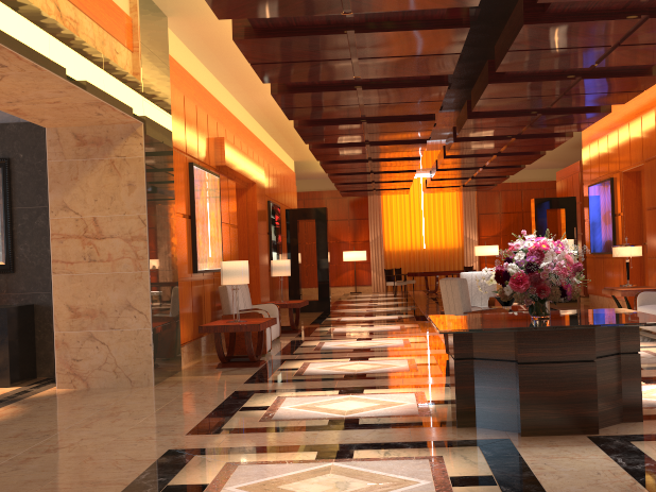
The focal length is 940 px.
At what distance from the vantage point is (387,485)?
5.10 m

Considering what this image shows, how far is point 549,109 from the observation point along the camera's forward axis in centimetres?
1418

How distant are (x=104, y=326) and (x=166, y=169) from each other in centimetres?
201

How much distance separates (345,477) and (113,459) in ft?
5.55

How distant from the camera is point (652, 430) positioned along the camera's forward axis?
20.6 feet

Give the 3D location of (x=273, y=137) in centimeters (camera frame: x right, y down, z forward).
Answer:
(-129, -256, 2232)

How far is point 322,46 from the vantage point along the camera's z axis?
9.03 meters

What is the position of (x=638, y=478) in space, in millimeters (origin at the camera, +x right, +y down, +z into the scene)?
(1663, 1245, 4995)

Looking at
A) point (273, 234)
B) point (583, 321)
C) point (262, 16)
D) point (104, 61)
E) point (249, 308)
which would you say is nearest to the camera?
point (583, 321)

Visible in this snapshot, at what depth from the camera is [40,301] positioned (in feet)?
36.0

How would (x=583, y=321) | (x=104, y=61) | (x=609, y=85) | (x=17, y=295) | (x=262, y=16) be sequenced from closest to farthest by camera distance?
(x=583, y=321) < (x=262, y=16) < (x=104, y=61) < (x=17, y=295) < (x=609, y=85)

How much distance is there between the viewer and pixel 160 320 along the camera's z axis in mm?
10201

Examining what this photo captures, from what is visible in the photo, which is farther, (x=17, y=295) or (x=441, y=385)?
(x=17, y=295)

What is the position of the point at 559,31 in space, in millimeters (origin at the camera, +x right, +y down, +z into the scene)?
(2168, -2003, 8791)

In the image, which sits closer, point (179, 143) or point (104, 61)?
point (104, 61)

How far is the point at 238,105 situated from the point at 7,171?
6778mm

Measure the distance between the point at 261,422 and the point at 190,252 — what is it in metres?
5.23

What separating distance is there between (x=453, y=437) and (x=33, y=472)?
2730 millimetres

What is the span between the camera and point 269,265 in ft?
66.8

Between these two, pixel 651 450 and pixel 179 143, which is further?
pixel 179 143

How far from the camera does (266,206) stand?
20409 millimetres

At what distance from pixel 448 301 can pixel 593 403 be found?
16.2 ft

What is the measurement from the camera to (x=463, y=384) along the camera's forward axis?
6691mm
